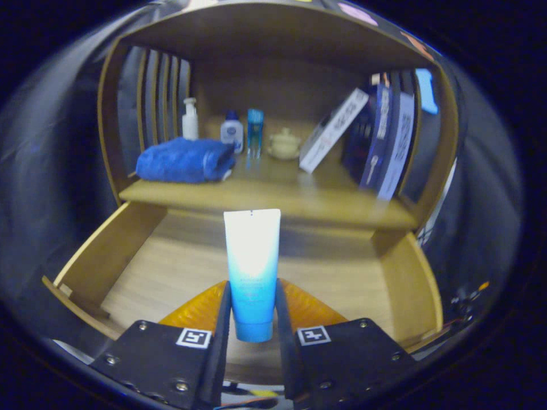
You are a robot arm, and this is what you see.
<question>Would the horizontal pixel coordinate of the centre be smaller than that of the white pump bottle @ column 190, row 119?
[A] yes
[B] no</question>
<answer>B</answer>
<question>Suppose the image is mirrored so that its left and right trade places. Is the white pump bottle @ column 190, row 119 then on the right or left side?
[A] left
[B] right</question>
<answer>B</answer>
